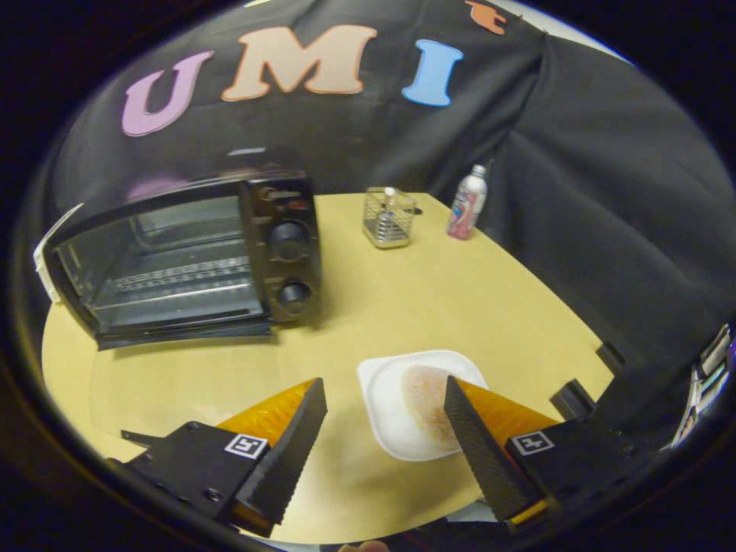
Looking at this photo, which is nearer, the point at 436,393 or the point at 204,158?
the point at 436,393

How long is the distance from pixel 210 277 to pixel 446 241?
462 millimetres

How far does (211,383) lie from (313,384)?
0.562ft

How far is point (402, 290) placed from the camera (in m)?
0.382

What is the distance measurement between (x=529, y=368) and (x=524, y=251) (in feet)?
2.273

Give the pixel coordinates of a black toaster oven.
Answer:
(186, 261)

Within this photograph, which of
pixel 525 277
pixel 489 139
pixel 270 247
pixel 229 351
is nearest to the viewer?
pixel 270 247

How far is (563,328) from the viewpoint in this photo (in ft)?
1.100

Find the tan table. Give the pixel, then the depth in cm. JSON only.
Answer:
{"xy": [431, 290], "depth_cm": 38.8}

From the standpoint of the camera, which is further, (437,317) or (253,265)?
(437,317)

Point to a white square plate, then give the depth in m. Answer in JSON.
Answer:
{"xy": [392, 406], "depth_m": 0.217}

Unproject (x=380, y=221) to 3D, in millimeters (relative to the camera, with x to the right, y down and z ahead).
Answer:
(22, -113, 448)

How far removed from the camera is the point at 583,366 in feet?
0.871

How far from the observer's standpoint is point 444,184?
0.790 meters

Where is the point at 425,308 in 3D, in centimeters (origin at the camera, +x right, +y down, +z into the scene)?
(8.3, 5.4, 35.4)

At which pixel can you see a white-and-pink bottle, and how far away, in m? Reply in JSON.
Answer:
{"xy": [468, 203], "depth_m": 0.484}

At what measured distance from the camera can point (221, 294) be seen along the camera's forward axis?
0.289m

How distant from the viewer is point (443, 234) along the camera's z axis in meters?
0.556

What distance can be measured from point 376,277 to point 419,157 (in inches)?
21.01

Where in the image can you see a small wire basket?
(389, 218)

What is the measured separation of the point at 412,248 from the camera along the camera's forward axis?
0.493 m

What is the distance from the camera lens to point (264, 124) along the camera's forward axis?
19.26 inches
